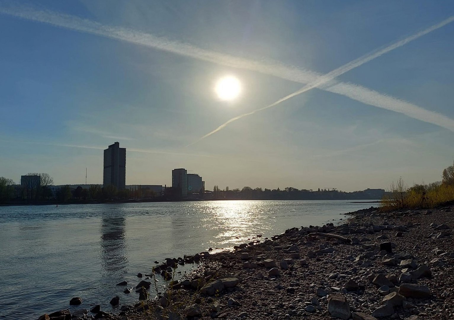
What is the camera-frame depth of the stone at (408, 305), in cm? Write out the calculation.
Edge pixels: (402, 306), (416, 306)
Actual span across the view: about 31.4 cm
Span in the image = 416 - 402 = 14 px
Focal length: about 310 px
Depth = focal length * actual span / span in the image = 310 * 31.4 / 14 = 695.3 cm
